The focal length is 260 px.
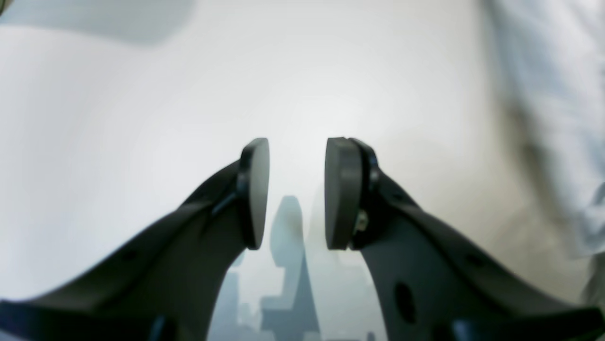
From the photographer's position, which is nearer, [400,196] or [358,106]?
[400,196]

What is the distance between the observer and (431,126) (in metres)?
0.195

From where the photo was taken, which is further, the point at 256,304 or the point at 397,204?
the point at 256,304

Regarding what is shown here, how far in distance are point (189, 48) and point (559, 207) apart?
306mm

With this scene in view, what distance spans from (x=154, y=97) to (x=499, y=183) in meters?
0.264

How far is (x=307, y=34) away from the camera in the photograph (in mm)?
205

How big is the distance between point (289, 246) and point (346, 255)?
40mm

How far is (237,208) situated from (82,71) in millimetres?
197

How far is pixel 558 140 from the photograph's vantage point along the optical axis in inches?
7.79

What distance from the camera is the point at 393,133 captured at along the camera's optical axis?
19.2 centimetres

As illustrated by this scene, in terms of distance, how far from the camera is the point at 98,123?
0.183 meters

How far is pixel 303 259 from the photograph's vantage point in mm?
174

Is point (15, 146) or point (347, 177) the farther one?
point (15, 146)

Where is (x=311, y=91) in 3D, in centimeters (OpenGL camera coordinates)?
(0.3, 6.2, -19.6)

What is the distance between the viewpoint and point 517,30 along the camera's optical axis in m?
0.213

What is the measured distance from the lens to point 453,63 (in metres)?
0.207

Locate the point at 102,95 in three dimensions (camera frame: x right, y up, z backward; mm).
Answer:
(-151, 57, -187)

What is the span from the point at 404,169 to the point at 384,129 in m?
0.033

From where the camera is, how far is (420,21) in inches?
8.37

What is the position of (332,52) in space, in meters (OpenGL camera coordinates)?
(0.020, 0.096, -0.203)

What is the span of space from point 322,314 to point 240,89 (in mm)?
169
